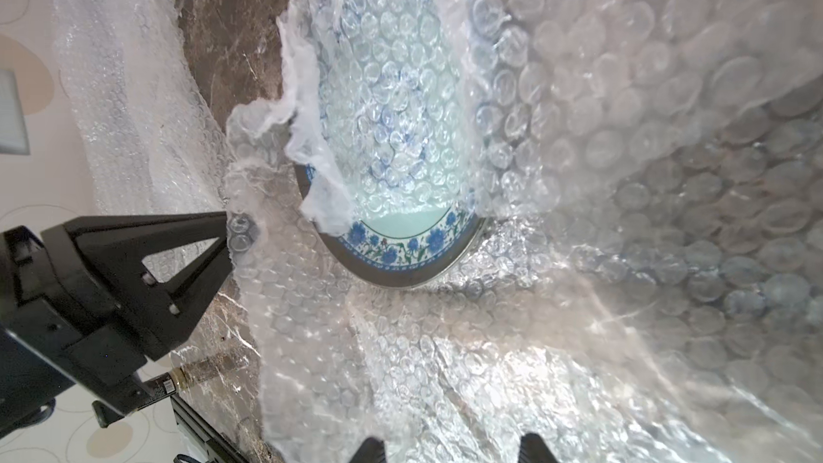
Along the gripper's own axes, the plate at pixel column 416, row 237 is offset from the fingertips by 2.0 centimetres left, 2.0 centimetres up and 10.5 centimetres forward.
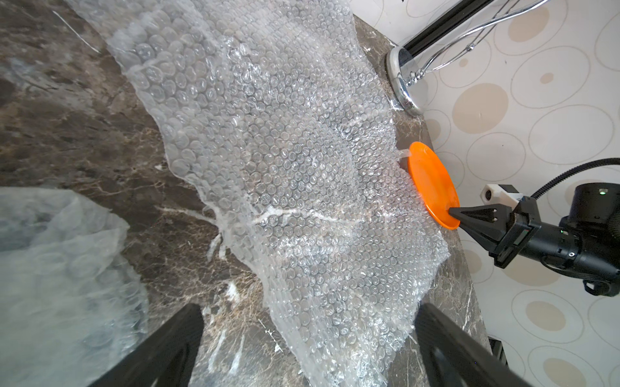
Along the gripper's own axes, the sheet at pixel column 285, row 167 is offset from the fingertips by 2.2 centimetres left, 0.9 centimetres up and 14.7 centimetres forward.
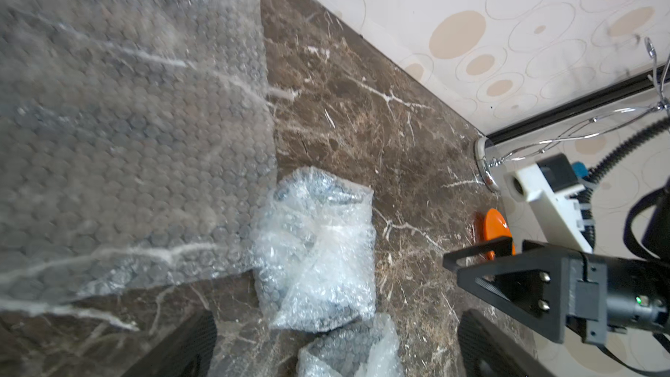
Along the gripper's own axes, the flat bubble wrap sheet at pixel column 117, row 134 is offset from the fingertips by 16.6 centimetres left, 3.4 centimetres up and 12.3 centimetres forward.
